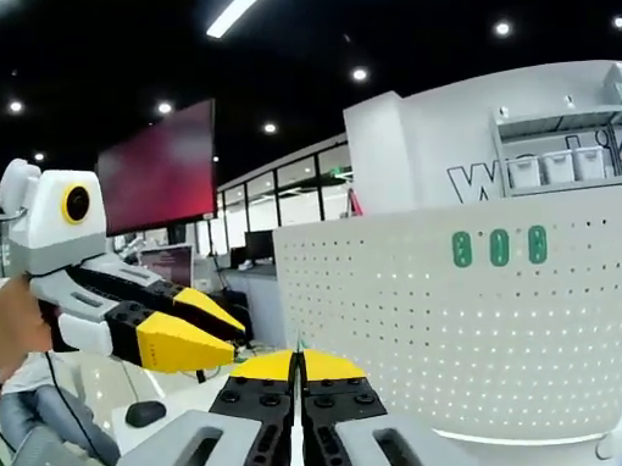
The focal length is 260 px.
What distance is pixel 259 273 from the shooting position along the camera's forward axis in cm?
249.1

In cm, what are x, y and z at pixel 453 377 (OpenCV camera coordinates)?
(20.9, 20.9, 29.1)

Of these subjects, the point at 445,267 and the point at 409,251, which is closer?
the point at 445,267

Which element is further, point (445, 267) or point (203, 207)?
point (203, 207)

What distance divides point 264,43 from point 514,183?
8.729ft

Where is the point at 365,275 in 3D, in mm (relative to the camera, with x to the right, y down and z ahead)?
(85, 65, 393)

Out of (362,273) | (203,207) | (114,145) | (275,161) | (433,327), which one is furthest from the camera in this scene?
(275,161)

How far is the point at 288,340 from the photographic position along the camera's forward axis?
1.773 ft

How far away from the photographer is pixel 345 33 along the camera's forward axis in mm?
2053

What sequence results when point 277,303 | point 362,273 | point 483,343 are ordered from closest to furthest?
1. point 483,343
2. point 362,273
3. point 277,303

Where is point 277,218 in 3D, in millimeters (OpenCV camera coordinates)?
(-651, -272, 4999)

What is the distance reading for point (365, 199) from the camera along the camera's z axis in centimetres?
281.1

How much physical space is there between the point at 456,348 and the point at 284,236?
37.4 cm

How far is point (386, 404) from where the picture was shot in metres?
0.370

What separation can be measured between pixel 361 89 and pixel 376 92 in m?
0.266

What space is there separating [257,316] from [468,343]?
2431mm

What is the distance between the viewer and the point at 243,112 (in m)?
3.533

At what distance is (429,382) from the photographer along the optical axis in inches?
12.47

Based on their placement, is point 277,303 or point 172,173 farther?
point 277,303

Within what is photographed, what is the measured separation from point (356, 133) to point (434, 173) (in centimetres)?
99.8

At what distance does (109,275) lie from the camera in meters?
0.129

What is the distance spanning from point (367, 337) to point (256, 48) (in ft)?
9.363

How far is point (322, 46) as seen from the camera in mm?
2266
